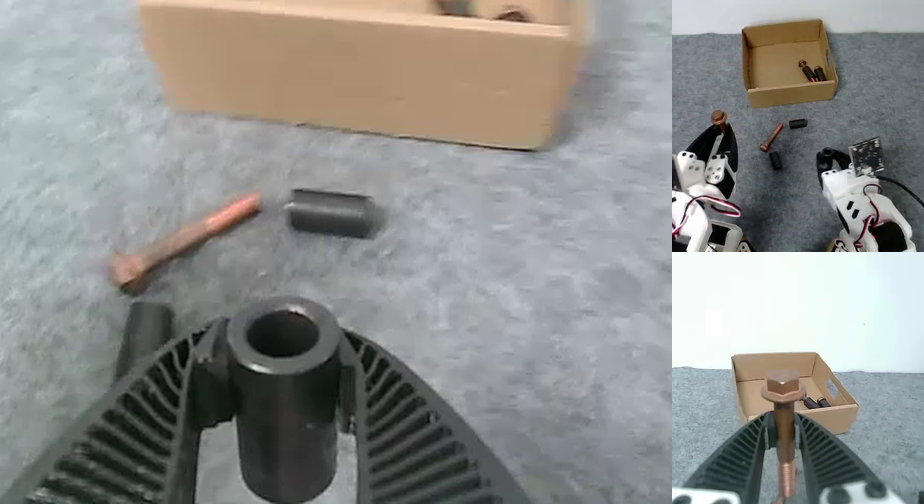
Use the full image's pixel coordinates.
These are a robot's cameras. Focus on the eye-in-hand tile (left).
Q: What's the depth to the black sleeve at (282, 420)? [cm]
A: 12.0
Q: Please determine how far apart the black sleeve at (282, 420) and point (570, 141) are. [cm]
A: 24.6
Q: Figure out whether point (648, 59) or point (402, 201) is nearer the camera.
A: point (402, 201)
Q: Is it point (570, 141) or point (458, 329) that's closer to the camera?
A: point (458, 329)
